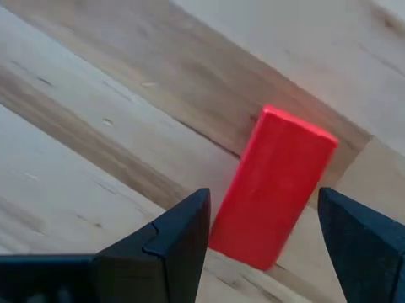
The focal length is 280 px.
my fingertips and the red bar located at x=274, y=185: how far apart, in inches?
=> approximately 0.4 in
